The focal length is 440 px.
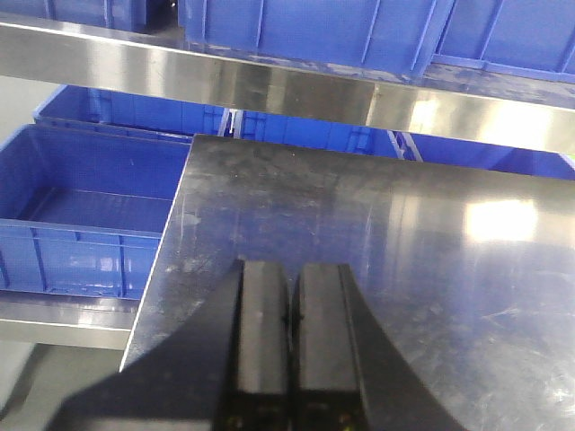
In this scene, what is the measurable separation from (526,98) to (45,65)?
570 millimetres

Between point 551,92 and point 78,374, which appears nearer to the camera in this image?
point 551,92

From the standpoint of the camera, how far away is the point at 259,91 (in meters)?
0.517

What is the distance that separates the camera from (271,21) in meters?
0.546

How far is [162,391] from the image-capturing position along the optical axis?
6.4cm

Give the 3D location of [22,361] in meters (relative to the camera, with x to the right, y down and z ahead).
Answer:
(-0.669, 0.427, 1.163)

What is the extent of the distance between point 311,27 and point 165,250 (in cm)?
33.3

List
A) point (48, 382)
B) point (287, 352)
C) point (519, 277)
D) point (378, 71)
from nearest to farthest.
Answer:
1. point (287, 352)
2. point (519, 277)
3. point (378, 71)
4. point (48, 382)

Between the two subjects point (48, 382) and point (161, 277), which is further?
point (48, 382)

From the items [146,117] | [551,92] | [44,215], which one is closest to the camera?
[551,92]

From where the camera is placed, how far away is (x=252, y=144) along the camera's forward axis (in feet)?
1.831

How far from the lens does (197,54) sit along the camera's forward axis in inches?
19.36

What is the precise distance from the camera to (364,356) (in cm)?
8.0

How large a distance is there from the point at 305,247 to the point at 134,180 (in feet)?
2.548

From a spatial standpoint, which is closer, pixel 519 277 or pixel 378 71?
pixel 519 277

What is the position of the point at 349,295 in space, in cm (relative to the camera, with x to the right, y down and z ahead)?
(1.6, 2.2, 10.0)

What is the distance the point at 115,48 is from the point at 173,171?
607 mm

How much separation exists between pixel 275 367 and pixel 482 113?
53.4cm

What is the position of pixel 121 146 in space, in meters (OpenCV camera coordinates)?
(-0.366, -0.118, 1.037)

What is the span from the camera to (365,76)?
1.725 feet

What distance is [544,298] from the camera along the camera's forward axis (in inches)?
16.23

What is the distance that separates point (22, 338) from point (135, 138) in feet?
1.528

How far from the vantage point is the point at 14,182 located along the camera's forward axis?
96.5 cm
